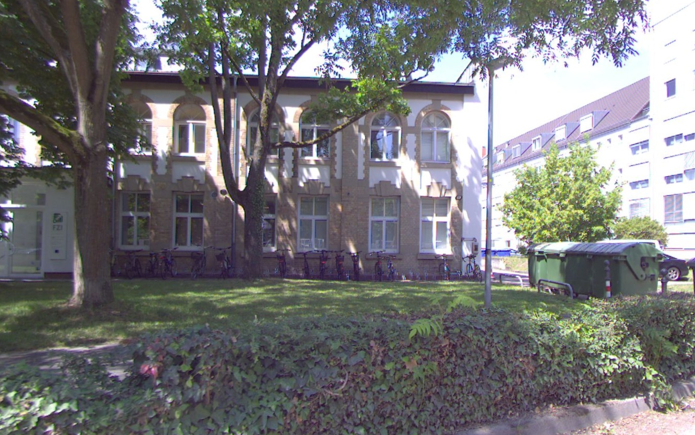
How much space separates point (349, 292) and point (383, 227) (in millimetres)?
10300

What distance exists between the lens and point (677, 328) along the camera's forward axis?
16.6 feet

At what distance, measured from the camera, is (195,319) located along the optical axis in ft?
25.4

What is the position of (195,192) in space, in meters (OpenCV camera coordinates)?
(-6.25, -0.96, 21.60)

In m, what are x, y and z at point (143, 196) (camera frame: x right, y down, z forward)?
(-9.93, -0.97, 25.74)

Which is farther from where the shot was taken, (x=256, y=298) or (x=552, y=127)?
(x=552, y=127)

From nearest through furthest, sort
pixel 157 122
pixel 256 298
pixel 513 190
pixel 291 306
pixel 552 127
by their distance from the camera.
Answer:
1. pixel 291 306
2. pixel 256 298
3. pixel 157 122
4. pixel 513 190
5. pixel 552 127

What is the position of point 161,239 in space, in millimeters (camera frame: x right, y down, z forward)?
(-7345, 832, 20772)

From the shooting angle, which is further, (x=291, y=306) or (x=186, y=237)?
(x=186, y=237)

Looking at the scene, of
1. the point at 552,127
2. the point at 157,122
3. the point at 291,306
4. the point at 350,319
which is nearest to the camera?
the point at 350,319

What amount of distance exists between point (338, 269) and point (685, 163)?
34.7 meters

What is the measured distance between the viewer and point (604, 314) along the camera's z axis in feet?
15.2

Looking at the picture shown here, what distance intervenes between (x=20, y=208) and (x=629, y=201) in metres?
46.3

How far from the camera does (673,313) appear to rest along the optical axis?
16.8ft

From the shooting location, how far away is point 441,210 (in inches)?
865

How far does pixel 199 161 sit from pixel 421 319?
15064 millimetres

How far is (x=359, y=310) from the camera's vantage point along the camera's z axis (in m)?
8.66

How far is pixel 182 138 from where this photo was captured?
25539 millimetres

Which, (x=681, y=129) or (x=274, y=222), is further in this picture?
(x=681, y=129)

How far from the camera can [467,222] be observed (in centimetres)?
2107

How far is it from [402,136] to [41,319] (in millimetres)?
16067

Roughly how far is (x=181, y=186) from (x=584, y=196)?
24722mm

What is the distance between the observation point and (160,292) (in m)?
11.0
